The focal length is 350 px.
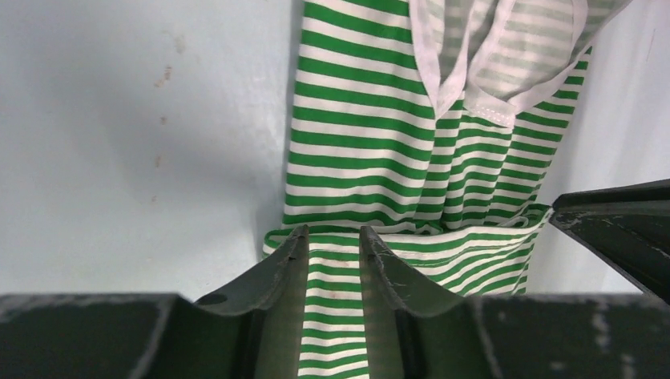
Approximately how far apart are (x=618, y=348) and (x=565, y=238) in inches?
13.82

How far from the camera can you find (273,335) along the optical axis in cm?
6.6

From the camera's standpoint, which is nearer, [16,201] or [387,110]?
[16,201]

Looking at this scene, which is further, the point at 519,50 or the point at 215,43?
the point at 519,50

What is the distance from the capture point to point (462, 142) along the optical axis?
0.634 feet

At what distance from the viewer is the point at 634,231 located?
20.1 centimetres

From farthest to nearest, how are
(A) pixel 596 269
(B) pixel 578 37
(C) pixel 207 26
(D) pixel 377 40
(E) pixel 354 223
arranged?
(A) pixel 596 269, (B) pixel 578 37, (E) pixel 354 223, (D) pixel 377 40, (C) pixel 207 26

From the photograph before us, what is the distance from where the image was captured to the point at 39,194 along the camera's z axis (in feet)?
0.360

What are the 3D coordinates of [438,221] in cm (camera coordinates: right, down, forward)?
(6.0, 1.9, 19.8)

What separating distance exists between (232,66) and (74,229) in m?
0.079

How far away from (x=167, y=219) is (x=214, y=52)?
0.214ft

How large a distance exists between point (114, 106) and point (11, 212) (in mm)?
46

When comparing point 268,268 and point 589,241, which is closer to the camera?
point 268,268

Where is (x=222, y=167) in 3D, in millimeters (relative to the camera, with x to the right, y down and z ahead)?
(-45, -9, 137)

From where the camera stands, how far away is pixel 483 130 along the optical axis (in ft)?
0.641

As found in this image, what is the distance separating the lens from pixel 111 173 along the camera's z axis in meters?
0.118

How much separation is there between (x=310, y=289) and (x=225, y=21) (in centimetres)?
12.3

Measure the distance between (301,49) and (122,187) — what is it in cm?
8.4

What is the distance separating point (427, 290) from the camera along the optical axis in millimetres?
79

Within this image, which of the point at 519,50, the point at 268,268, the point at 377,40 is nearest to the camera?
the point at 268,268

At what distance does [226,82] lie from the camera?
128 mm

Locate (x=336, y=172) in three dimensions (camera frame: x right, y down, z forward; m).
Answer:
(0.001, -0.008, 0.157)

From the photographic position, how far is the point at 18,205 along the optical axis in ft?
0.354
